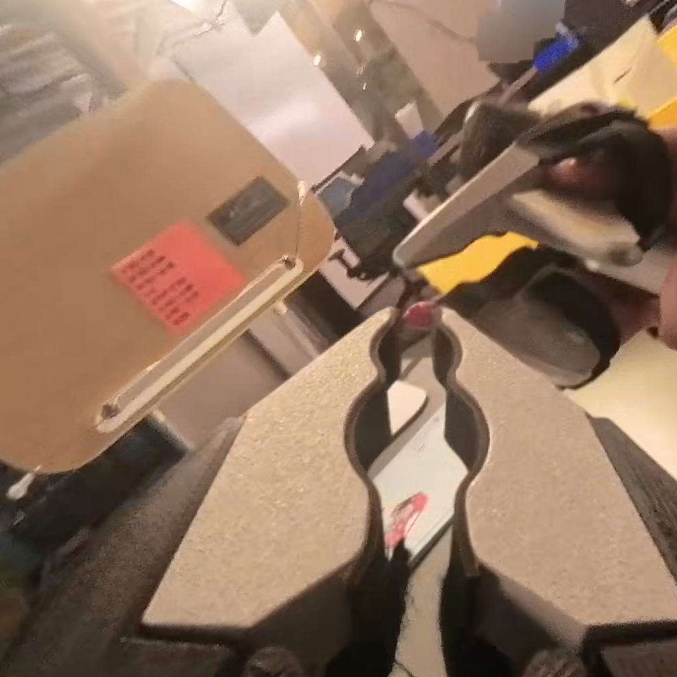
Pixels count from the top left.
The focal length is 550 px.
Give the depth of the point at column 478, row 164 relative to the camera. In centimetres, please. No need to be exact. 29
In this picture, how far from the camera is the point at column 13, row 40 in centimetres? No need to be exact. 309
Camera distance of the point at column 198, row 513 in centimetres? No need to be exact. 8
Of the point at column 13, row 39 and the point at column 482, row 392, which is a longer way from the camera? point at column 13, row 39
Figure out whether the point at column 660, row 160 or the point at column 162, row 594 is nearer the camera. point at column 162, row 594
